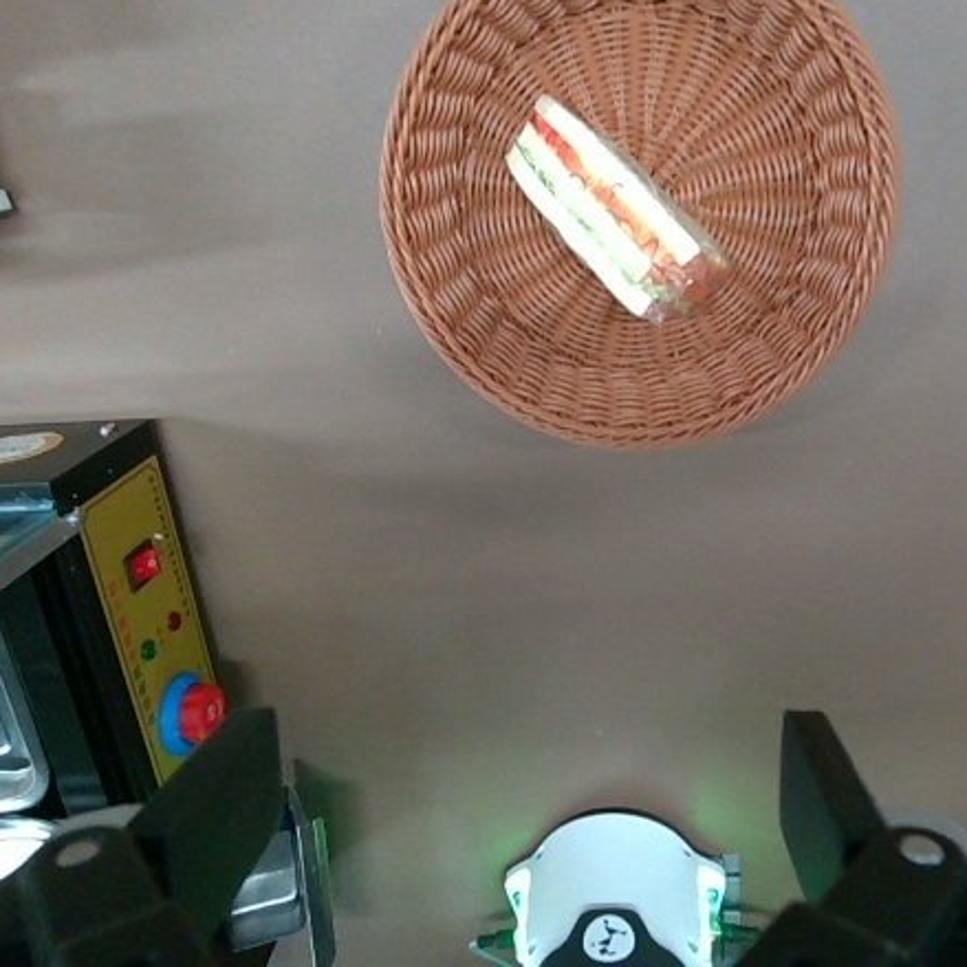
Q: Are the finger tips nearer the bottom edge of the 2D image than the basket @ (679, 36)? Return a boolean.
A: true
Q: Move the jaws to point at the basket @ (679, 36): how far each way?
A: right: 6.0 cm, up: 23.3 cm
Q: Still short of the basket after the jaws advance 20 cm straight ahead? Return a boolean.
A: true
